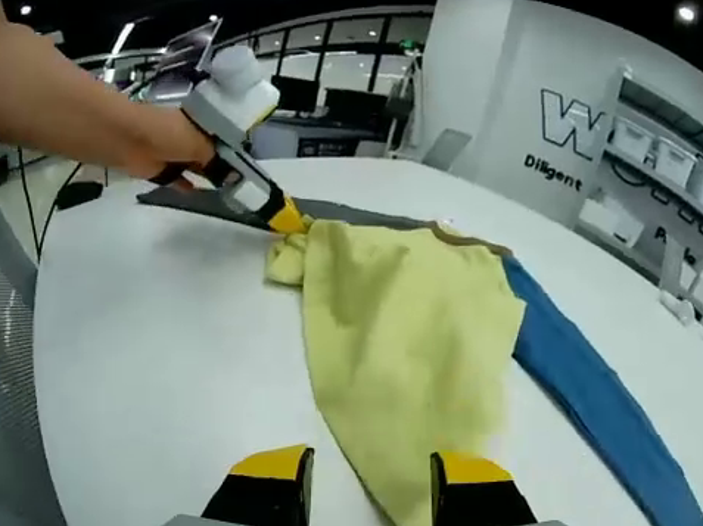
What's the camera depth reading for the point at <379, 142>? (Unit: m)
2.63 meters.
How much further away from here is the point at <519, 111> than the point at <323, 444>? (Unit: m)
2.02 meters.
How far back is the point at <479, 161> relative to the point at <159, 372>, as seen by the camera? (Unit: m)
2.35 meters.
Checking: how far is the point at <464, 59> from my camera right now? (Unit: m)
2.10 meters.
distance camera the point at <146, 498>
(Unit: m)
0.09 meters.
Estimate how far the point at <464, 59> lies from the point at <146, 498> in the physical scene. (Unit: m)
2.92 meters.
